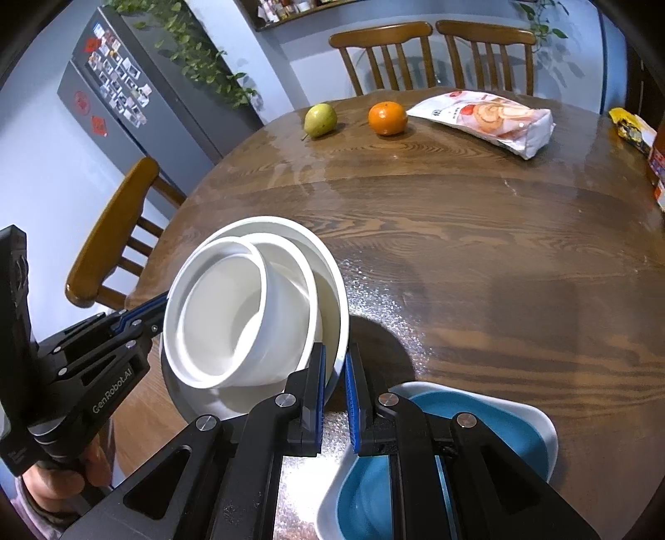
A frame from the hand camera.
Pixel (157, 352) closer than 7 in to the lens?
A. No
B. Yes
Answer: A
Pixel (402, 326) closer than 20 in to the lens?
A. Yes
B. No
Answer: A
Pixel (219, 311) closer than 11 in to the lens?
A. Yes
B. No
Answer: A
Pixel (249, 224) closer than 3 in to the lens?
A. Yes
B. No
Answer: B
Pixel (294, 460) closer than 12 in to the lens?
A. No
B. Yes
Answer: B
Pixel (400, 401) closer than 5 in to the lens?
A. Yes
B. No
Answer: A
